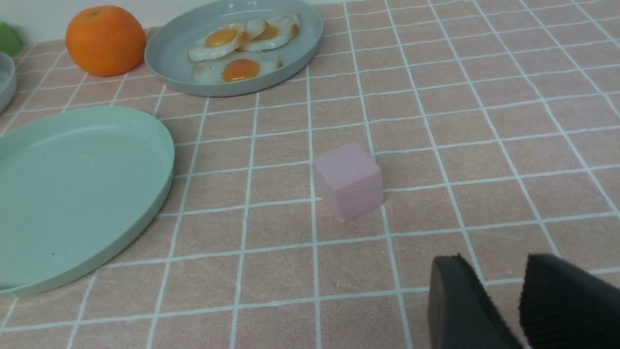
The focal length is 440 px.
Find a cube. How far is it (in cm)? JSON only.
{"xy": [348, 179], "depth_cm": 27.4}
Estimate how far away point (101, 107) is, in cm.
39.2
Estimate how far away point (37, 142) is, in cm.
38.7
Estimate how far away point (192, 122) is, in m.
0.395
